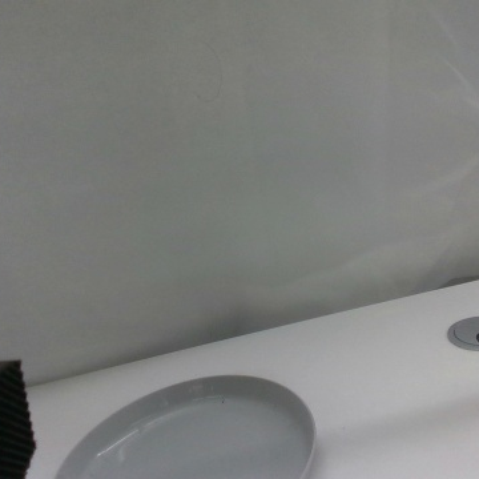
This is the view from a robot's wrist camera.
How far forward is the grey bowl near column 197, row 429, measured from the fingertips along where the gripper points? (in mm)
294 mm.

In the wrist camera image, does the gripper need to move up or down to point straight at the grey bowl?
Down.

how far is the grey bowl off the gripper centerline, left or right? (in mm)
Left: 55 mm.

